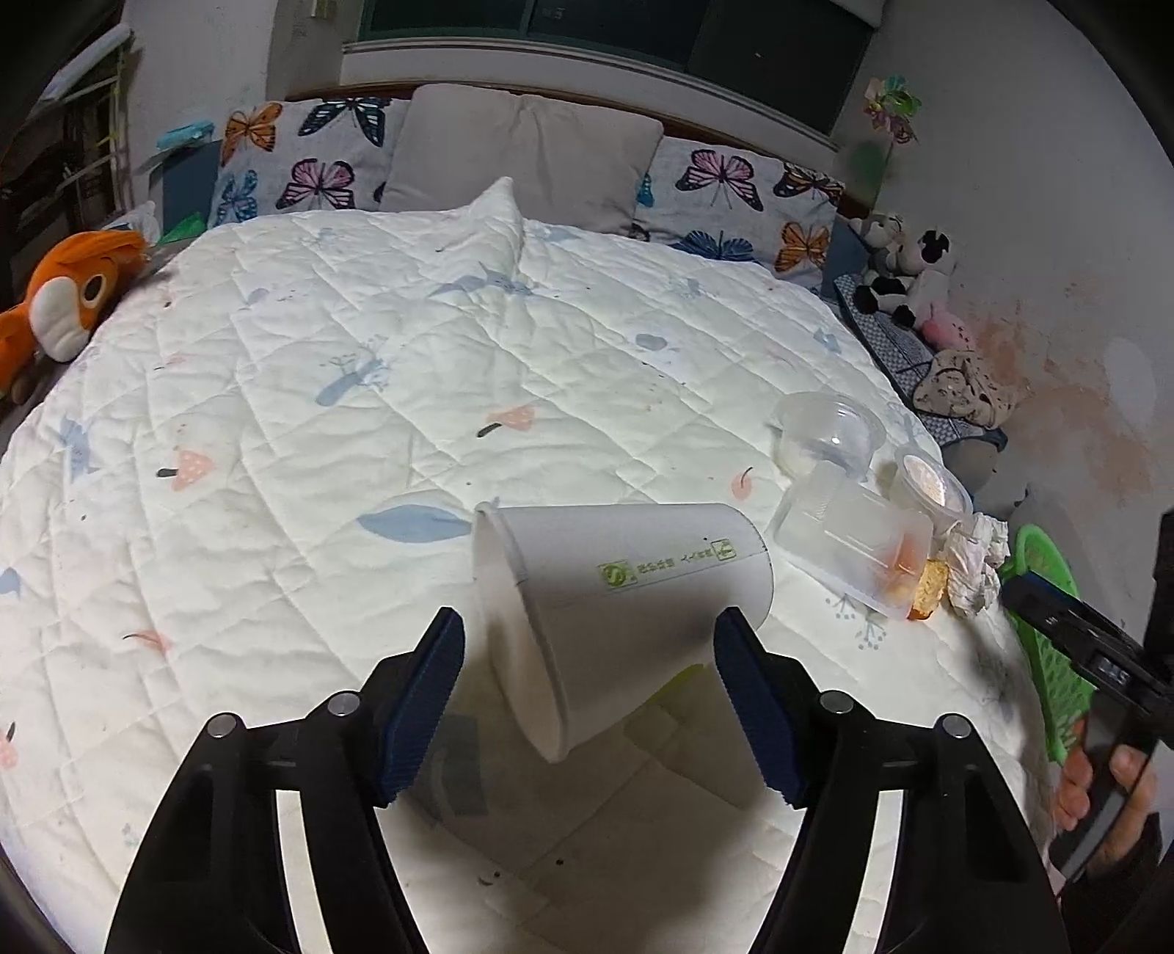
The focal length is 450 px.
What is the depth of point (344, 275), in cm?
27.7
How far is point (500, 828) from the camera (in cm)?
11.6
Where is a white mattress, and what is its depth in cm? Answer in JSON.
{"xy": [254, 574], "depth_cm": 14.5}
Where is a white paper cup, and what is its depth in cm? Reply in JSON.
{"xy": [596, 601], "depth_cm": 10.9}
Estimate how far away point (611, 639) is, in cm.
10.7
